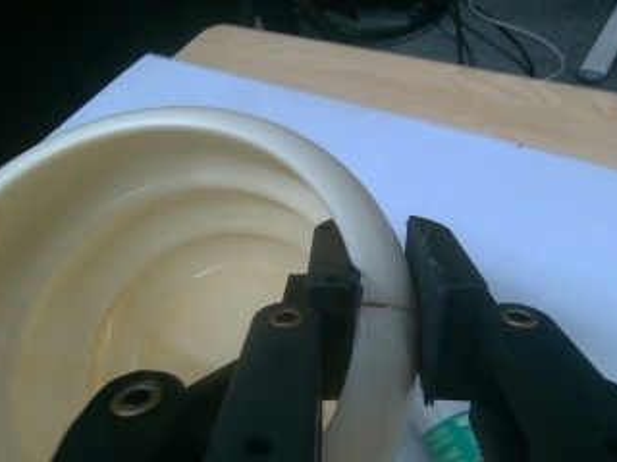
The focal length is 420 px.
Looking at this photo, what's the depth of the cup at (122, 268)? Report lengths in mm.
145 millimetres
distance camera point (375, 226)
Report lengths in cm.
9 centimetres
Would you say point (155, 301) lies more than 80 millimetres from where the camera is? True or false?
true
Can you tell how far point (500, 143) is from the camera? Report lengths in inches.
11 inches
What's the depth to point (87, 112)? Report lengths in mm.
427 millimetres
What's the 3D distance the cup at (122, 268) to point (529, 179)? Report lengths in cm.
23 centimetres
